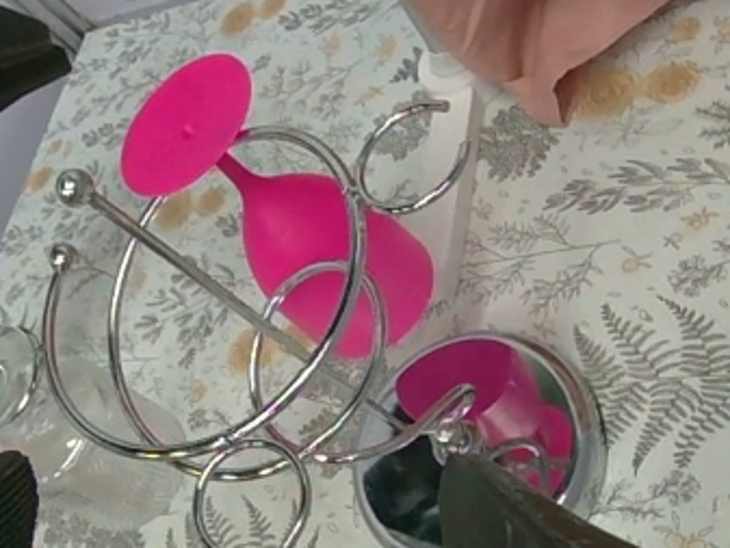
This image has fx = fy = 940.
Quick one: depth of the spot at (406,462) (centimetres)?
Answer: 54.3cm
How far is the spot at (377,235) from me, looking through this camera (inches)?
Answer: 19.5in
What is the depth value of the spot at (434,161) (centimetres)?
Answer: 64.6cm
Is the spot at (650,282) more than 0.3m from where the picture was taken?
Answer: Yes
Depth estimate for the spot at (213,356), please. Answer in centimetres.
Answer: 68.8cm
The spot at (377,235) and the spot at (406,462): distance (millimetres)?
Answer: 139mm
